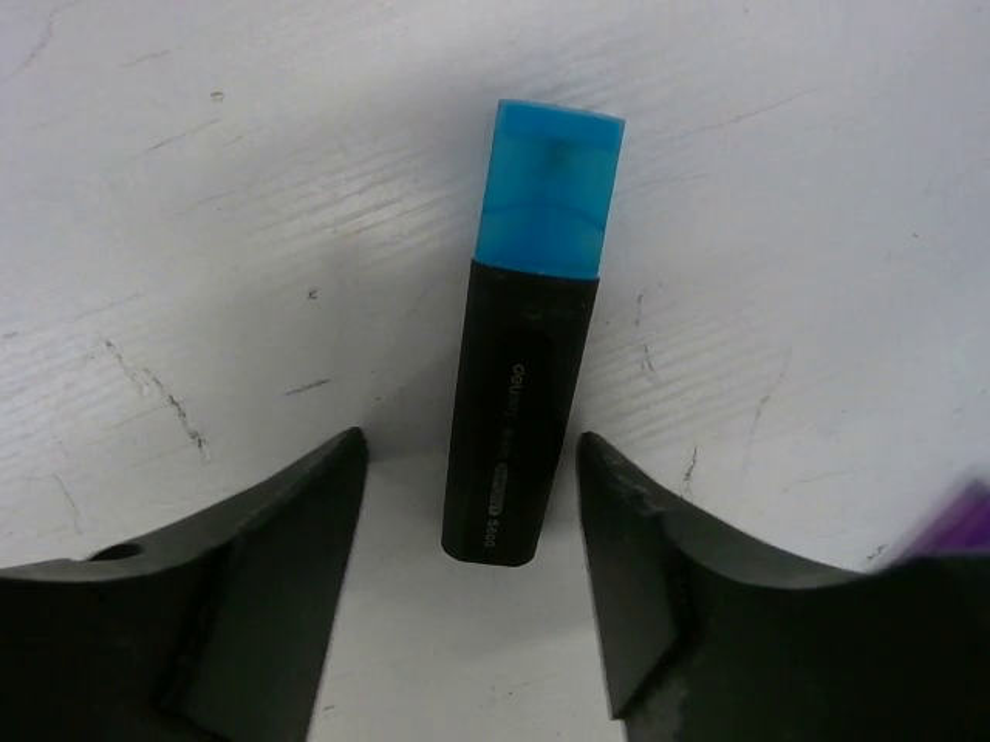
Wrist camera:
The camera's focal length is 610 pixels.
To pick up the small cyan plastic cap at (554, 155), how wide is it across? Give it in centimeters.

2.5 cm

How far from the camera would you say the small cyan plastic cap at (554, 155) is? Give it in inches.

4.7 in

